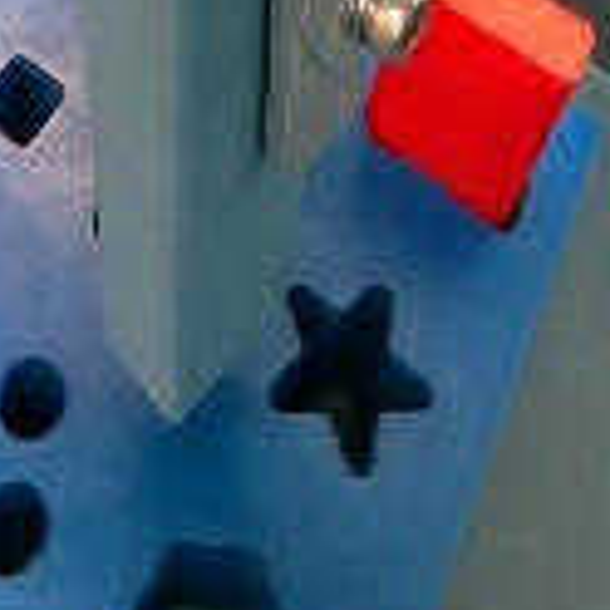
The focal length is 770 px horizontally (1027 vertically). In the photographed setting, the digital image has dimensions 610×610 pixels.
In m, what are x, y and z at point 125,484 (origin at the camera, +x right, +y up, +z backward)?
(-0.047, -0.035, -0.198)

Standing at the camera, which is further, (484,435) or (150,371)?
(484,435)

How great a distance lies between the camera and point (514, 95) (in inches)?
8.55

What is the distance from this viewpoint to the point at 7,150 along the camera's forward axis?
23.0 centimetres

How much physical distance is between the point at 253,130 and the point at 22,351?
10.1 centimetres

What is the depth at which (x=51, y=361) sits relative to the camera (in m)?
0.21

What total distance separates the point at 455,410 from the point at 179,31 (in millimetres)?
137

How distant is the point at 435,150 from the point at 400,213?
1.8cm

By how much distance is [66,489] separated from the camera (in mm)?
195

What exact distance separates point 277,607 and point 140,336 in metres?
0.06

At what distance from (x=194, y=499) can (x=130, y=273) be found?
2.33 inches

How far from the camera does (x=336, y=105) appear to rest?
0.14 m

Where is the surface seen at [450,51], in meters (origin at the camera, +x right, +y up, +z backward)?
(0.041, 0.054, -0.219)

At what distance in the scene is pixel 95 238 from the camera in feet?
0.73

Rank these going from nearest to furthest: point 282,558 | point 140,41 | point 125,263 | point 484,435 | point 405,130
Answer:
point 140,41 → point 125,263 → point 282,558 → point 484,435 → point 405,130

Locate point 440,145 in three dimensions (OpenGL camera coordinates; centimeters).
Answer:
(4.1, 3.7, -24.1)

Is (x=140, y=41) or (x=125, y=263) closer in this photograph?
(x=140, y=41)

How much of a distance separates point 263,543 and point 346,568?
0.070 feet

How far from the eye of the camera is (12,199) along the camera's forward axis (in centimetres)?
22.4

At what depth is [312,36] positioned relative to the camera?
122 millimetres

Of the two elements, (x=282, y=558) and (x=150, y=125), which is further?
(x=282, y=558)

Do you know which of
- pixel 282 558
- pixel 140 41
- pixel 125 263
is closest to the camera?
pixel 140 41

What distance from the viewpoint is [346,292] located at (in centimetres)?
23.1
